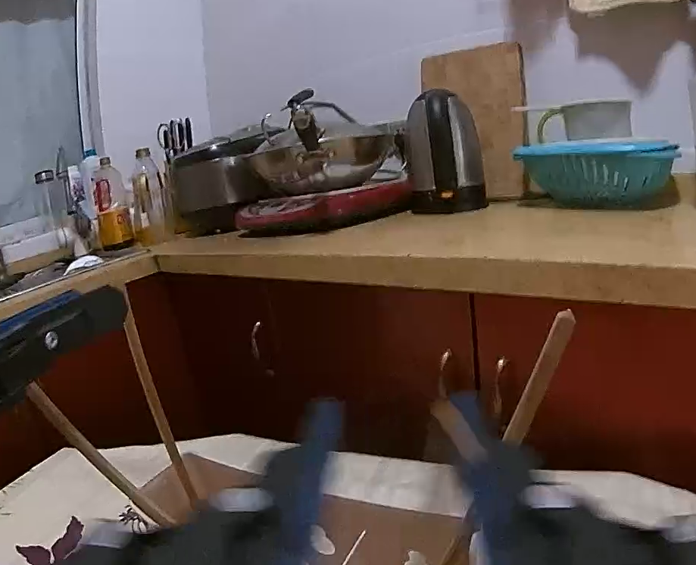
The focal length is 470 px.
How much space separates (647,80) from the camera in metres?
0.72

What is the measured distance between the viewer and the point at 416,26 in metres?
1.02

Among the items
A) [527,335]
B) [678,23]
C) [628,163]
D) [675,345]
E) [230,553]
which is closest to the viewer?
[230,553]

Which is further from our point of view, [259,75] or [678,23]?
[259,75]

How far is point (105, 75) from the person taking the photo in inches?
52.15

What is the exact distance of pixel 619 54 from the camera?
0.74 m

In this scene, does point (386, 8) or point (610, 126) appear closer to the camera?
point (610, 126)

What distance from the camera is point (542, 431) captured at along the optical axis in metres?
0.48

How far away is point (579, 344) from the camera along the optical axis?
42.8 cm

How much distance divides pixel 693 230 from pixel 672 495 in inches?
12.65

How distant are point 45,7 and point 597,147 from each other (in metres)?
1.86

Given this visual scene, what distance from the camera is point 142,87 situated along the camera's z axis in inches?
56.48

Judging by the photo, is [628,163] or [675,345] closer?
[675,345]

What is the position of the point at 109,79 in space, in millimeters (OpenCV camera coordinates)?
(-835, -695, 1337)

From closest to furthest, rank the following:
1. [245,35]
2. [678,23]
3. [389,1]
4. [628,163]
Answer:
[628,163] < [678,23] < [389,1] < [245,35]

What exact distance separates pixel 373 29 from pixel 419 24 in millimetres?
143

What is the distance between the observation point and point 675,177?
74.0cm

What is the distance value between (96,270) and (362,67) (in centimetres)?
83.1

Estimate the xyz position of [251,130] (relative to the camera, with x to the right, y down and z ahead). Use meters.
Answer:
(-0.254, -0.388, 1.134)

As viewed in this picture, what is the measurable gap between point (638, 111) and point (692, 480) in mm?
718

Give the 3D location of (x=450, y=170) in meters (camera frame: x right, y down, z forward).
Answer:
(0.178, -0.198, 0.784)

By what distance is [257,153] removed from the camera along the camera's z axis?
2.909 ft

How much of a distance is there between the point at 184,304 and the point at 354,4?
2.934ft
